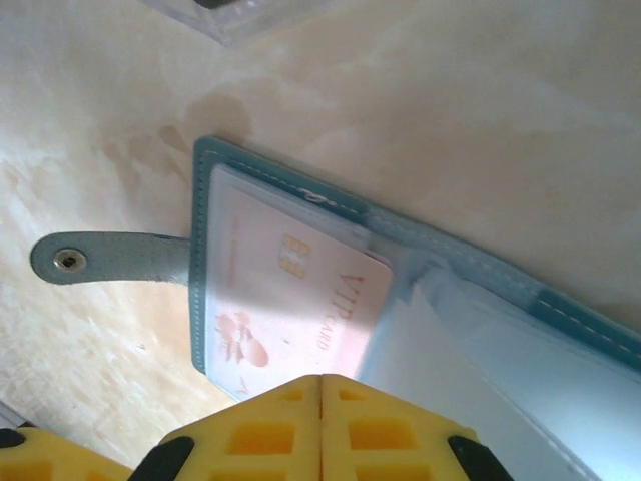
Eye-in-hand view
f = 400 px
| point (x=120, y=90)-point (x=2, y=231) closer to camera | Point (x=120, y=90). |
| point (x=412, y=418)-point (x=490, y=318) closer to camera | Point (x=412, y=418). |
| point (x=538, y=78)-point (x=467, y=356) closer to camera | Point (x=538, y=78). |
